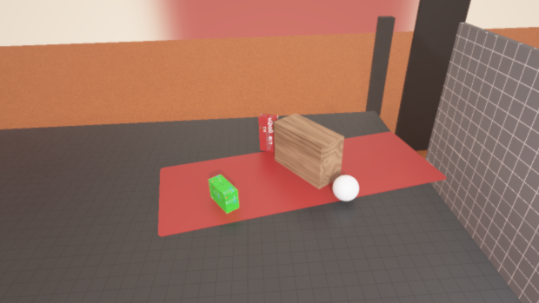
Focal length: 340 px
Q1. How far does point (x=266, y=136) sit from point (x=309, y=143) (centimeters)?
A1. ~19 centimeters

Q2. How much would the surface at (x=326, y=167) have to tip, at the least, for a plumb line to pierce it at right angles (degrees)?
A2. ~90 degrees

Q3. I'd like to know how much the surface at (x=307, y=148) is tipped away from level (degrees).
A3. ~90 degrees

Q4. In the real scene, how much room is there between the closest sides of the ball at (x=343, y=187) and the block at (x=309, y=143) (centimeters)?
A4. ~3 centimeters

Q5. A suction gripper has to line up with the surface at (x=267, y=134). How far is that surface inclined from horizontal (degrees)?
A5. ~90 degrees

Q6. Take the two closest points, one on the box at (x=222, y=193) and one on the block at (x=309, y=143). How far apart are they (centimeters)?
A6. ~18 centimeters

